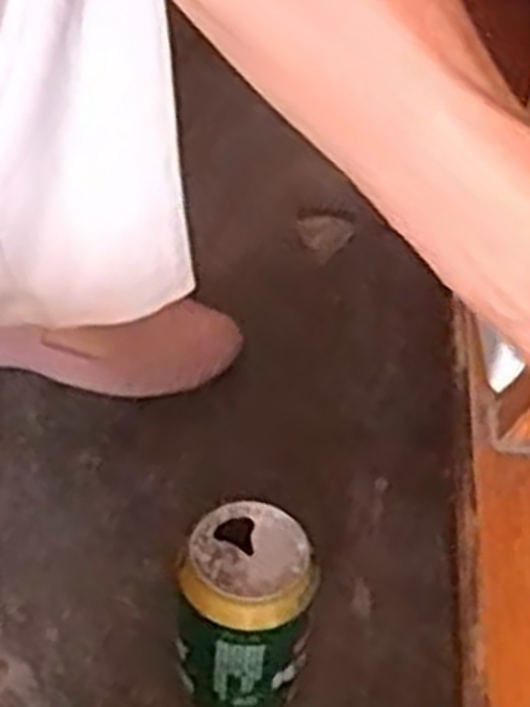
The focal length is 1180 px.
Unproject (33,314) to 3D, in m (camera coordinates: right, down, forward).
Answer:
(-0.131, -0.022, 0.663)

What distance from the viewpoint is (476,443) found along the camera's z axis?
57.2 cm

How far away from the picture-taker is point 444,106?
367 mm

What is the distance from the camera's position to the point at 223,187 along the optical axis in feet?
2.869

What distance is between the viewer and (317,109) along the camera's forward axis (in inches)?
15.10

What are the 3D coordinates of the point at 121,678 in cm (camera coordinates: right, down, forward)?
(-7.4, 16.8, 60.1)

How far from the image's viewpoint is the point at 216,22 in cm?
38.0

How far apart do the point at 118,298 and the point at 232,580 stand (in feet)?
0.671

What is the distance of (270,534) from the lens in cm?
53.5

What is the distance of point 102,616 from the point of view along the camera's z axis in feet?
2.037

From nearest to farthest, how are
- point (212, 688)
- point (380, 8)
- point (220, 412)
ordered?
point (380, 8) < point (212, 688) < point (220, 412)

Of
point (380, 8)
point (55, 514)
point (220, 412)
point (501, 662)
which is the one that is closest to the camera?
point (380, 8)

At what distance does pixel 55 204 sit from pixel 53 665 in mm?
237

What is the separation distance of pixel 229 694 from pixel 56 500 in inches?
7.10

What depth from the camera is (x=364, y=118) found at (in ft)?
1.233

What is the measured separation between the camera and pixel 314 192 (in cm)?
87.4

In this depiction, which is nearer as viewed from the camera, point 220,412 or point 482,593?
point 482,593

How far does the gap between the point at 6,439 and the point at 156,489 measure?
0.098 meters

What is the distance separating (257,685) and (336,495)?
0.177m

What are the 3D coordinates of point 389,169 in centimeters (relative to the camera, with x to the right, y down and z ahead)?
(4.0, -5.9, 38.3)

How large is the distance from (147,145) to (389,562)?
0.264 m

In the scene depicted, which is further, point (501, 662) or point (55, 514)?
point (55, 514)

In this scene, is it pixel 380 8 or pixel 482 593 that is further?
pixel 482 593
